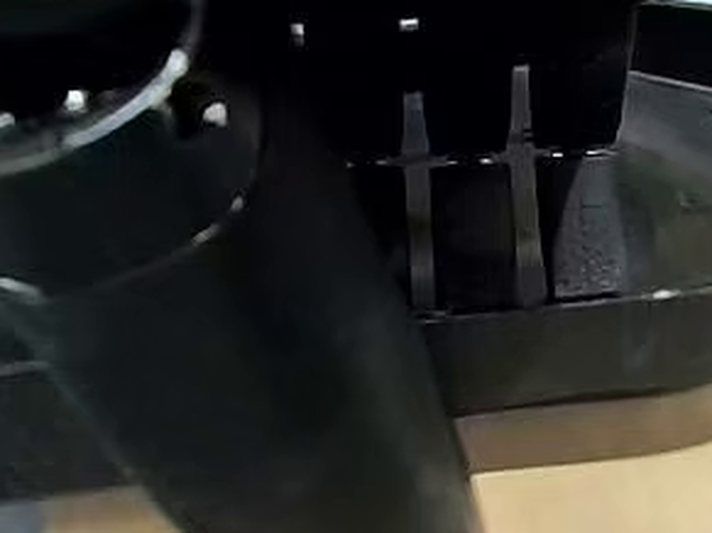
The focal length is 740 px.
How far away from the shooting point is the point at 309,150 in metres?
0.061

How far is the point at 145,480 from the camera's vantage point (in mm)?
68

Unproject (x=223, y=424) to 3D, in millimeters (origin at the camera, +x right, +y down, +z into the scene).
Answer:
(-11, 13, 63)

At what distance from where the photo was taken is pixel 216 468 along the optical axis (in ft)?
0.213

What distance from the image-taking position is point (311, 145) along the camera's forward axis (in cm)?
6.1

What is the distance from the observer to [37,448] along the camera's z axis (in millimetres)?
118

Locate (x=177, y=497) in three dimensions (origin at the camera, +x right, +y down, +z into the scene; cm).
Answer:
(-1.6, 2.1, 6.8)

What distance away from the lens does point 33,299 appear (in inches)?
2.15

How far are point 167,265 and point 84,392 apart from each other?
1.5 cm

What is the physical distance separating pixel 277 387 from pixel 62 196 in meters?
0.023

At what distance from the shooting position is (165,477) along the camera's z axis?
0.216ft

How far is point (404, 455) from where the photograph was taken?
2.94 inches

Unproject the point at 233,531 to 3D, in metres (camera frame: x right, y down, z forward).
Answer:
(-0.011, 0.025, 0.069)

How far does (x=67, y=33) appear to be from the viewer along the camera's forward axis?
5.2cm
